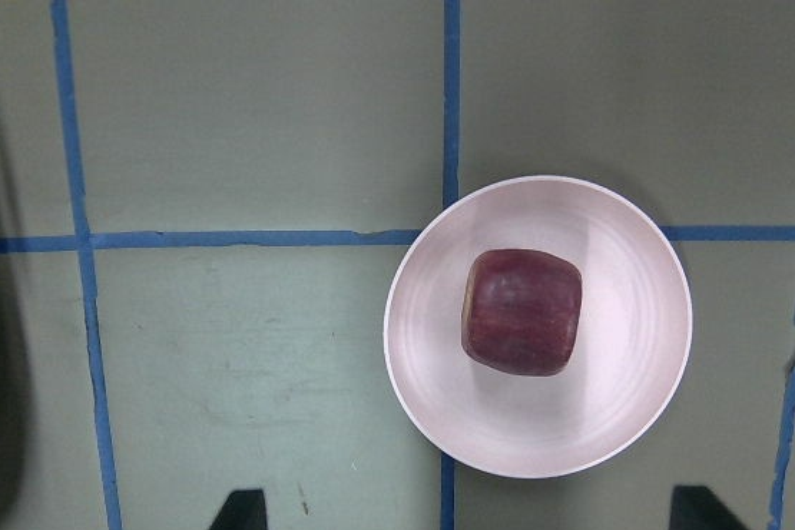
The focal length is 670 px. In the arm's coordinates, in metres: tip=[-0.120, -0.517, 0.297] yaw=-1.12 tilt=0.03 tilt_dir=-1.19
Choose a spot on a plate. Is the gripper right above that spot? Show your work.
Plate: pixel (513, 426)
Where the gripper would land: (431, 310)
Error right in the image ≈ 0.054 m
Error up in the image ≈ -0.081 m
Image right, in the arm's axes = (cos(yaw), sin(yaw)) = (cos(-1.12), sin(-1.12)) = (0.436, -0.900)
Image up, in the arm's axes = (-sin(yaw), cos(yaw)) = (0.900, 0.436)
Move = error right × image right + error up × image up = 0.054 × (0.436, -0.900) + (-0.081) × (0.900, 0.436) = (-0.049, -0.084) m
Goal = tip + move = (-0.120, -0.517) + (-0.049, -0.084) = (-0.169, -0.601) m
Distance to move = √((-0.049)² + (-0.084)²) = 0.097 m
Lined up (within 0.02 m)? 0.097 ≥ 0.02, so no
